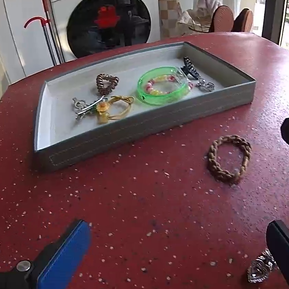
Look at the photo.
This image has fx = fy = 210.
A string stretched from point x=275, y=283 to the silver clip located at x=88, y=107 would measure 30 centimetres.
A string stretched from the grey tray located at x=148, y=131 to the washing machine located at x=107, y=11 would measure 109 centimetres.
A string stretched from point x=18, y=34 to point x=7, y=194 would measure 114 centimetres.
